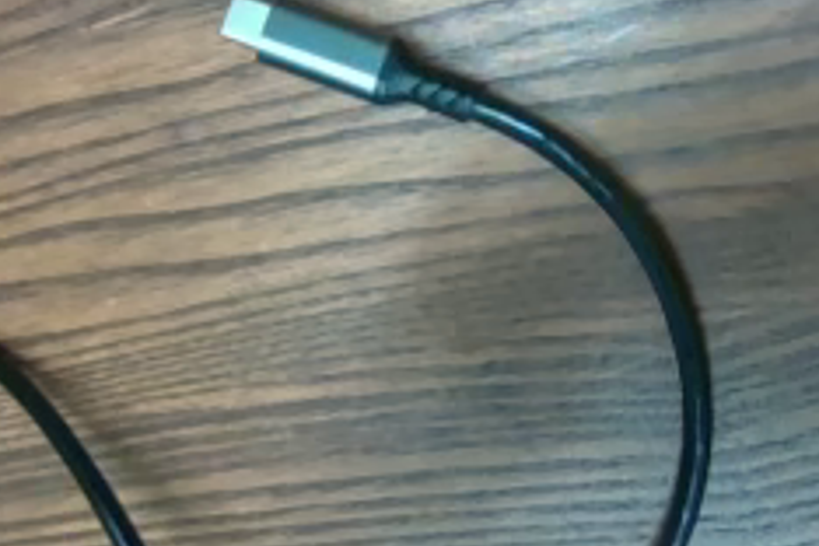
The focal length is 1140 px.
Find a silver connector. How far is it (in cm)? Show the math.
Position in the image: (288, 33)
Endpoints: (229, 17), (388, 73)
Apparent size = sqrt((388 - 229)^2 + (73 - 17)^2) = 169 px
Physical size: about 2.8 cm
Distance from the camera = focal length * physical size / apparent size = 1140 * 2.8 / 169 = 18.9 cm
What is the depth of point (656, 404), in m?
0.198
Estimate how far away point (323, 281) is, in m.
0.206
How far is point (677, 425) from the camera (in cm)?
19.8
